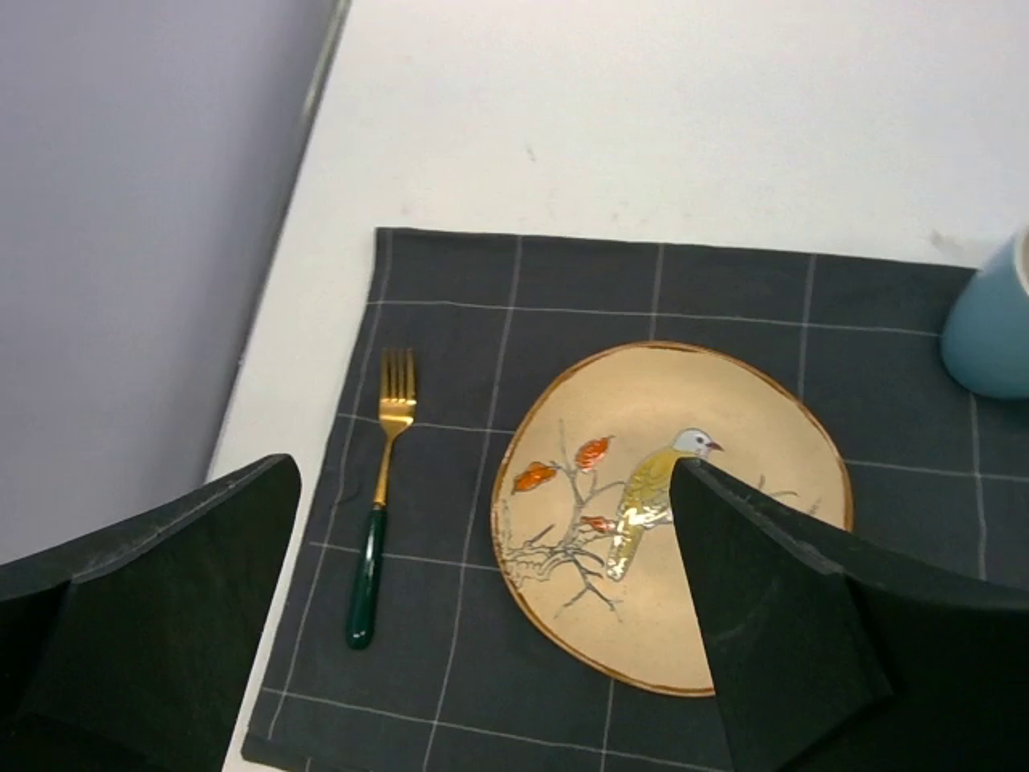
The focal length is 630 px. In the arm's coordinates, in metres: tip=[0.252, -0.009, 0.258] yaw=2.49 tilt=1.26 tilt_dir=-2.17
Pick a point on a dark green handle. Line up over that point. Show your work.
Dark green handle: pixel (367, 583)
Going straight down, the gripper lands at: (559, 571)
Gap right in the picture: about -0.119 m
Gap up in the picture: about -0.005 m
Picture right, in the arm's axes = (cos(yaw), sin(yaw)) = (cos(2.49), sin(2.49)) = (-0.795, 0.606)
Picture up, in the arm's axes = (-sin(yaw), cos(yaw)) = (-0.606, -0.795)
Move = gap right * picture right + gap up * picture up = -0.119 * (-0.795, 0.606) + (-0.005) * (-0.606, -0.795) = (0.098, -0.068) m
Goal = tip + move = (0.252, -0.009) + (0.098, -0.068) = (0.350, -0.077) m
Length of the move = sqrt(0.098^2 + (-0.068)^2) = 0.119 m
Lined up to begin with (within 0.02 m)? 0.119 >= 0.02, so no
